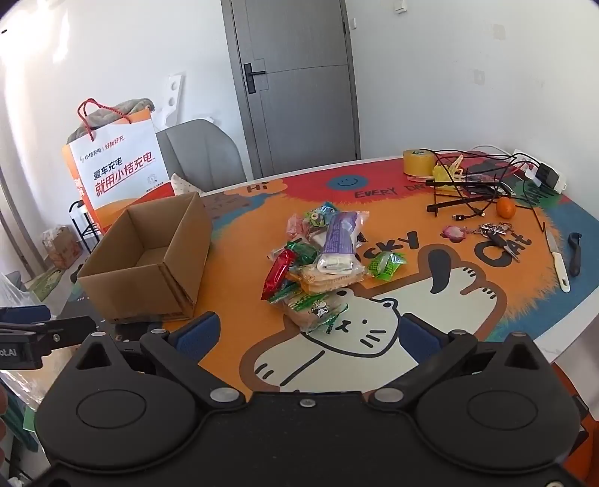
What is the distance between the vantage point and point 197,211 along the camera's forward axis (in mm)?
412

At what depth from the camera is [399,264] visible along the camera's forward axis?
0.350m

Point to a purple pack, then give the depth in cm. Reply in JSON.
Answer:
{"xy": [341, 236], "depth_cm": 33.9}

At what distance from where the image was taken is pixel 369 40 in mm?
1346

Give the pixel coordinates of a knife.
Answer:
[558, 259]

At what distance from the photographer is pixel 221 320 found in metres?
0.336

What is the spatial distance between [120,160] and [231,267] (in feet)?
1.148

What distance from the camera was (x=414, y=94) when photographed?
1.130 meters

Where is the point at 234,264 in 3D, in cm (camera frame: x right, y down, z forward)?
(-11.4, 2.8, 42.6)

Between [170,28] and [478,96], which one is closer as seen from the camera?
[478,96]

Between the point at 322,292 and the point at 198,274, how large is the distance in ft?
0.575

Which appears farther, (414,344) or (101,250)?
(101,250)

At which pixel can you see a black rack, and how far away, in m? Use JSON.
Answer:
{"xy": [472, 187], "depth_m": 0.533}

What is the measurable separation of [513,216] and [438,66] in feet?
2.686

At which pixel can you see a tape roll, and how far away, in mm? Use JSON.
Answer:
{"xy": [417, 161], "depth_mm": 592}

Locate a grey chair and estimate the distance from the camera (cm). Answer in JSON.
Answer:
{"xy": [202, 154], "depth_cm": 103.4}

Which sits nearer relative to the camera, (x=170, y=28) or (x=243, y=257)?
(x=243, y=257)

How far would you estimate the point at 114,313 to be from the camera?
31.2cm

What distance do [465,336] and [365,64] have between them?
76.50 inches

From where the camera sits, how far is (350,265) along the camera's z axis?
0.315 m

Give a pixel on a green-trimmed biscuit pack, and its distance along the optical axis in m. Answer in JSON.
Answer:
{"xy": [315, 307], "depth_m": 0.304}

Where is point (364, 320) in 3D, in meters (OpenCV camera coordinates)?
(0.065, 0.084, 0.310)

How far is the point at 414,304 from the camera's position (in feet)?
1.039
